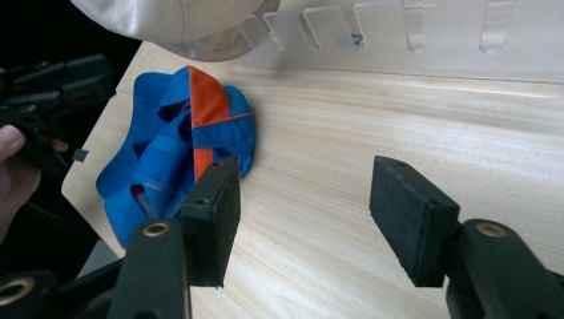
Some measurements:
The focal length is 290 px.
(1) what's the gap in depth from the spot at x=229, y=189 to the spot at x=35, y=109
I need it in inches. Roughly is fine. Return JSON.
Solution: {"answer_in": 7}
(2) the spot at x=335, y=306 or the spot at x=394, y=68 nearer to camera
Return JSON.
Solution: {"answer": "spot at x=335, y=306"}
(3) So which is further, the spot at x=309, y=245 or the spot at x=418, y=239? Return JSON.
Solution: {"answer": "spot at x=309, y=245"}
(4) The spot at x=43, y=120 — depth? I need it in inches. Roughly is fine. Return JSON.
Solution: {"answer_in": 10}
